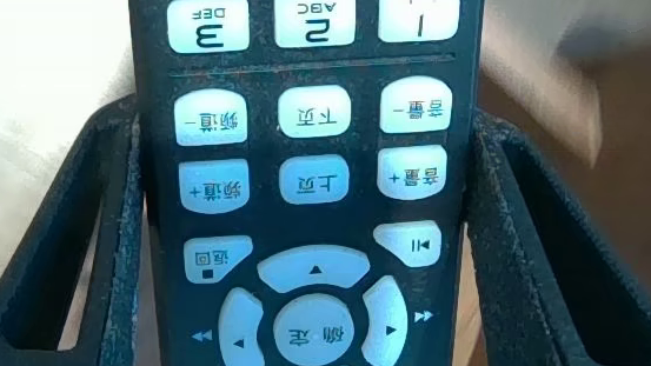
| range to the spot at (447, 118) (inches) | 4.0 |
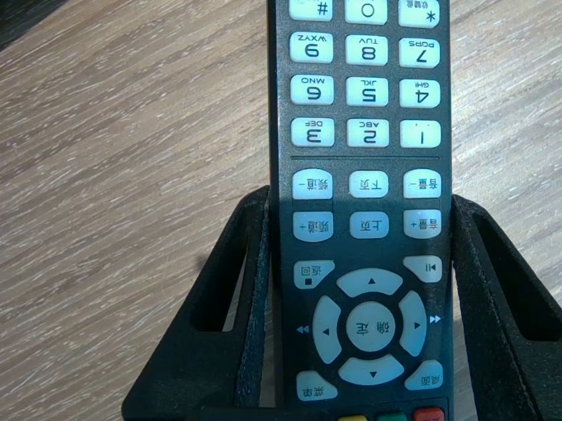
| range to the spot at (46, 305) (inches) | 5.8 |
